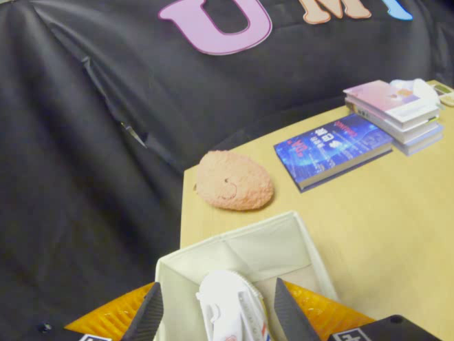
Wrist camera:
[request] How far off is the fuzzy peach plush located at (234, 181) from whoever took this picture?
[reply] About 44.4 centimetres
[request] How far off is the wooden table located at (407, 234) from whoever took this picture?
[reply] About 28.1 centimetres
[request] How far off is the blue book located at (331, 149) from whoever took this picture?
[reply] About 45.4 centimetres
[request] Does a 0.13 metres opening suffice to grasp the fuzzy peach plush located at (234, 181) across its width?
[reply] Nope
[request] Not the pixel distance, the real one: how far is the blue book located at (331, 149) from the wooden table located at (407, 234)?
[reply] About 27.1 centimetres
